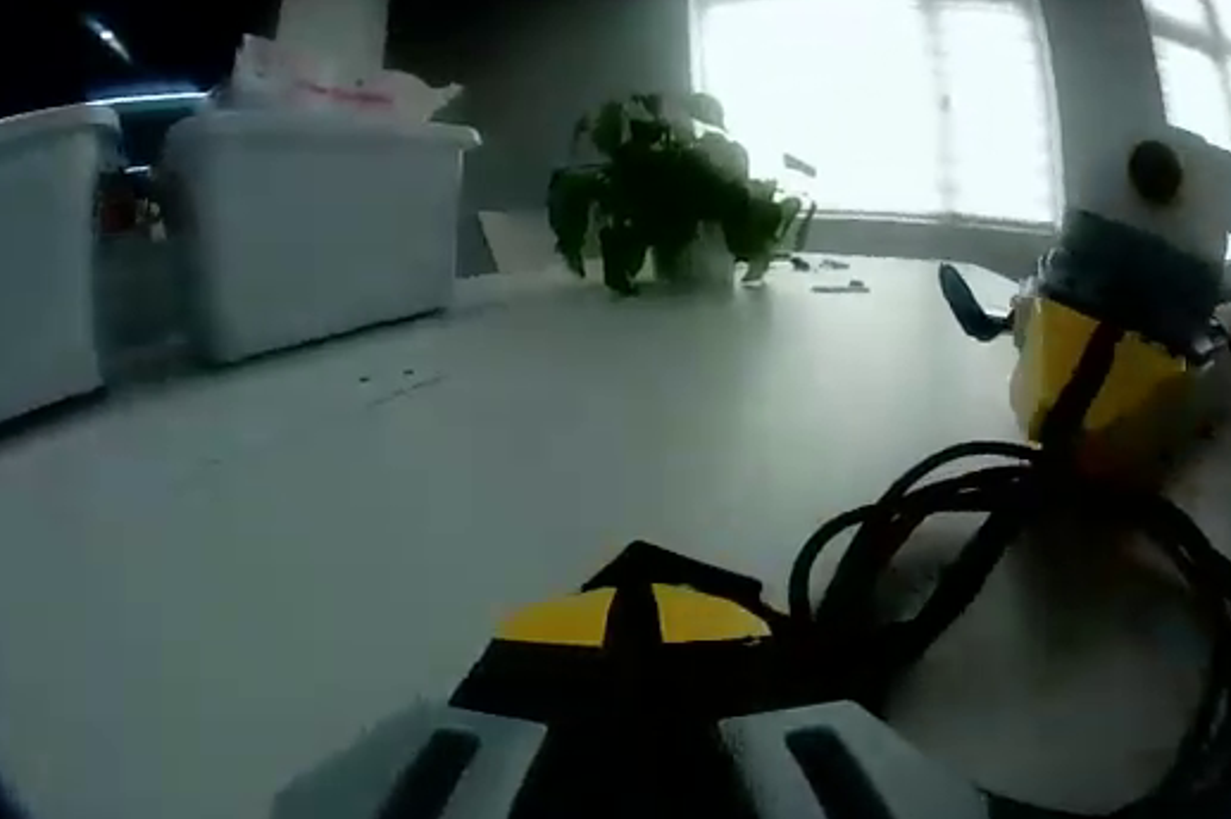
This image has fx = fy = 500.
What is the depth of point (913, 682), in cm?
8.4
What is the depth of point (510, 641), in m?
0.078
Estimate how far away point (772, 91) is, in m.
2.085
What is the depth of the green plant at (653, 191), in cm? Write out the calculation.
True span ~ 31.6 cm
Endpoints: (549, 203), (753, 180)
Span in pixels = sqrt((753 - 549)**2 + (203 - 180)**2) = 205 px
Depth = focal length * true span / span in pixels = 500 * 31.6 / 205 = 77.1 cm
